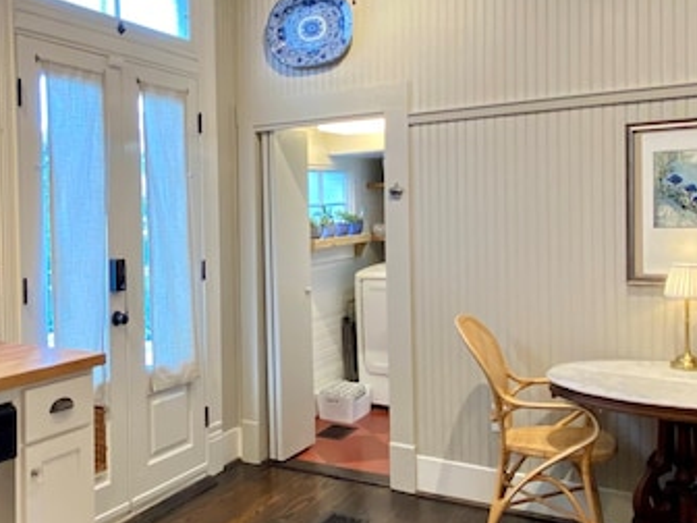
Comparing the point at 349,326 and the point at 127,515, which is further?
the point at 349,326

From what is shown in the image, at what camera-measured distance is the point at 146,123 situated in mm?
3441

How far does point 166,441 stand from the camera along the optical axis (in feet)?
11.8

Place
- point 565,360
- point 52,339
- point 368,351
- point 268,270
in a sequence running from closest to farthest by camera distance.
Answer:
point 52,339 < point 565,360 < point 268,270 < point 368,351

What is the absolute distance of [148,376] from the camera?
11.3 ft

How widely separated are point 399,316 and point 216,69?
1746 mm

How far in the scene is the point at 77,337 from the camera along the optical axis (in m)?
3.02

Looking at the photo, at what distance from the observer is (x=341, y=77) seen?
3.87m

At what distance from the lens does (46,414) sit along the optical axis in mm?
2160

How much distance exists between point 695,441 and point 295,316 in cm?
223

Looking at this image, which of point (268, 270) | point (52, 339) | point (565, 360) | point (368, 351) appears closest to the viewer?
point (52, 339)

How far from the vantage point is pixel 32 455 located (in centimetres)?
210

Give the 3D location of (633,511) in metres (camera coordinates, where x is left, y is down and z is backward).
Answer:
(-1.18, 1.05, -3.17)

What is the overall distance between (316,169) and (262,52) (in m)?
1.48

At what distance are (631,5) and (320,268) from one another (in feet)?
9.29

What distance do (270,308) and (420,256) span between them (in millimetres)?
990

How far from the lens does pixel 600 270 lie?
3.39 meters

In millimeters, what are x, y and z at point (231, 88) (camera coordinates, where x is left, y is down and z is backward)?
(711, -1039, -4097)

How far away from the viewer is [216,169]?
394 centimetres

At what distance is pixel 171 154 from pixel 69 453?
1824mm

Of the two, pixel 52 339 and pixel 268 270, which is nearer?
pixel 52 339

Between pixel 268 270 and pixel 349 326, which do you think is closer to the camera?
pixel 268 270

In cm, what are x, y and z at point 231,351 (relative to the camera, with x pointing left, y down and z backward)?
(71, 54, -413)
